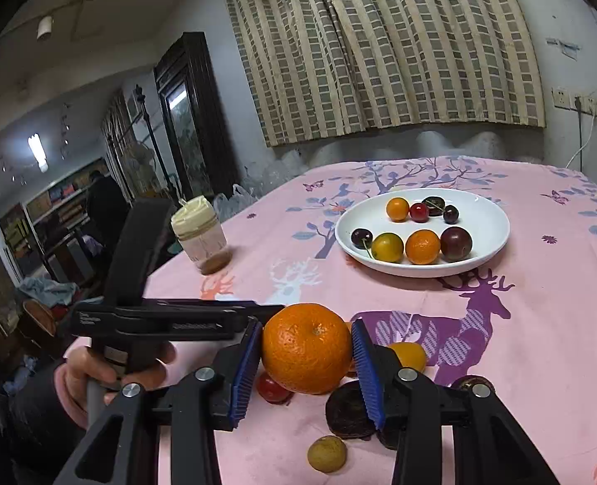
The white oval plate near <488, 224> and the lidded cup near <200, 236>: distance? A rough figure will do. Reply in plain English. -> That's roughly 18 in.
Find the depth of the white oval plate near <488, 224>. A rough figure will do. Reply in plain English. -> About 12 in from the camera.
Say which is nearer to the lens: pixel <405, 385> or the lidded cup near <200, 236>. Reply in plain English. -> Pixel <405, 385> is nearer.
Camera-to-pixel <284, 461> range? A rough figure will do. Reply in plain English. -> 5 in.
Report the point-to-point distance between the small green-yellow fruit near <327, 454> and pixel <222, 79>. A rough figure will do. Reply in plain English. -> Close to 75 in.
